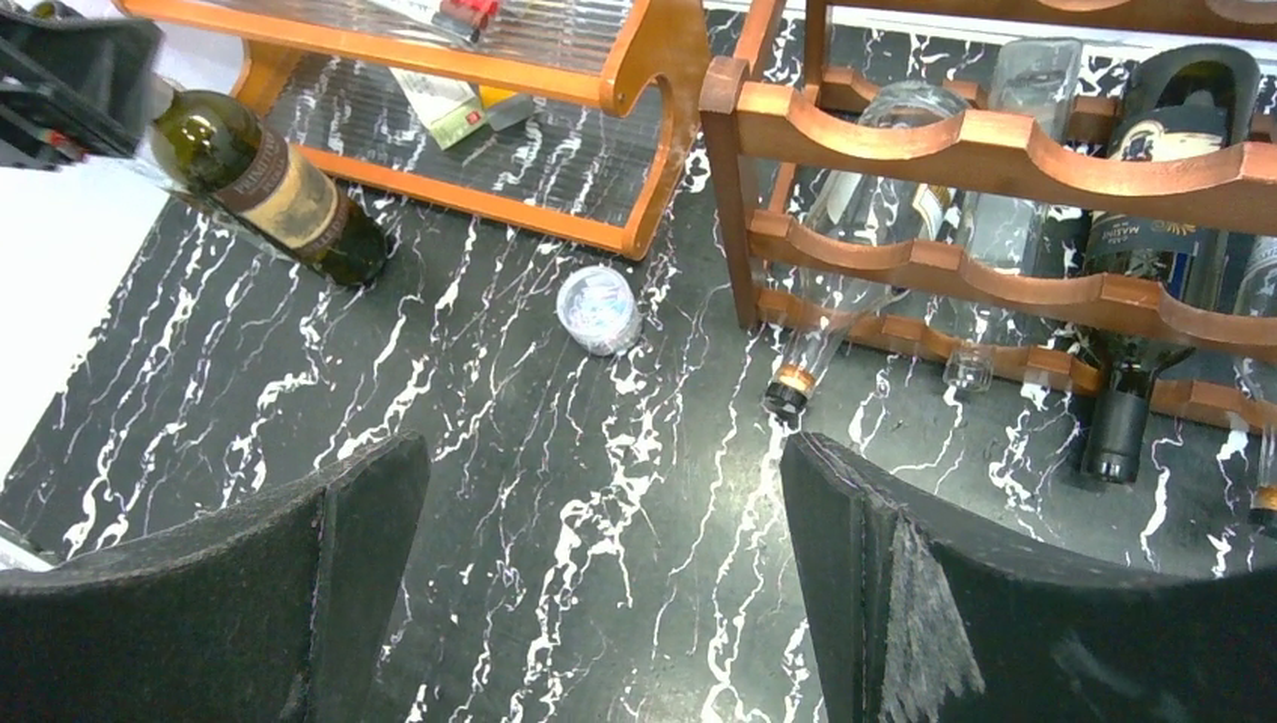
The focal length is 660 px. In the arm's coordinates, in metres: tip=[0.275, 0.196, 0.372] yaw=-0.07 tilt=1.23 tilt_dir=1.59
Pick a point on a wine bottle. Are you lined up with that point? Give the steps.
Wine bottle: at (232, 164)
Spot straight below the gripper: (739, 552)
Error right in the image: about -0.323 m
Error up in the image: about 0.257 m
Image right, in the arm's axes = (cos(yaw), sin(yaw)) = (cos(-0.07), sin(-0.07)) = (0.998, -0.070)
Image up, in the arm's axes = (-sin(yaw), cos(yaw)) = (0.070, 0.998)
Move = error right * image right + error up * image up = -0.323 * (0.998, -0.070) + 0.257 * (0.070, 0.998) = (-0.304, 0.279) m
Target = tip + move = (0.275, 0.196) + (-0.304, 0.279) = (-0.029, 0.475) m
Distance to move = sqrt((-0.304)^2 + 0.279^2) = 0.413 m
Lined up (within 0.02 m)? 0.413 >= 0.02, so no
